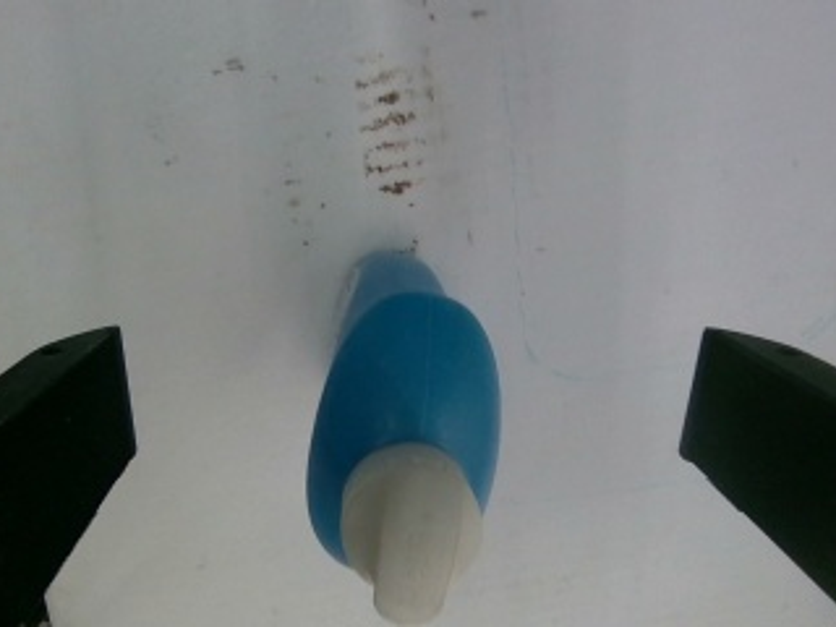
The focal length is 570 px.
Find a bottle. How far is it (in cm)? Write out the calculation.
Location: (403, 445)
Edge pixels: (373, 588), (440, 287)
Size in the image = sqrt((440 - 373)**2 + (588 - 287)**2) = 308 px
Actual size ~ 8.3 cm
Distance from the camera = focal length * actual size / size in the image = 570 * 8.3 / 308 = 15.4 cm
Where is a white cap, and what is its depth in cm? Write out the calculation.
Location: (411, 521)
Edge pixels: (343, 534), (479, 534)
Size in the image = 479 - 343 = 136 px
Actual size ~ 3.2 cm
Distance from the camera = focal length * actual size / size in the image = 570 * 3.2 / 136 = 13.4 cm
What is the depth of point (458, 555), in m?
0.127
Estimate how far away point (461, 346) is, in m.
0.156
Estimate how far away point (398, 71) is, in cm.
28.7
